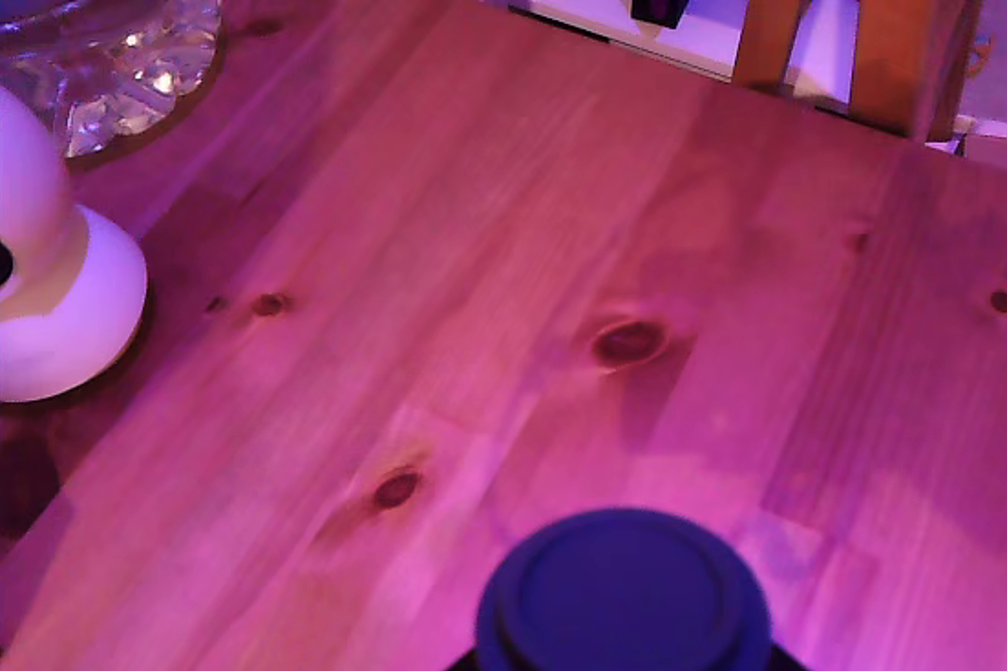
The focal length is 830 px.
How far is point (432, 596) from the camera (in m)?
0.278
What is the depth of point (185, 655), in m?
0.269
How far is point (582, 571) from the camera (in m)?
0.089
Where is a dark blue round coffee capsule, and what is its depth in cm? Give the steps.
Pixel: (624, 629)
Edges: (477, 632), (768, 632)
Span in pixels = 768 - 477 = 291 px
True span: about 3.1 cm
Distance = focal length * true span / span in pixels = 830 * 3.1 / 291 = 8.8 cm
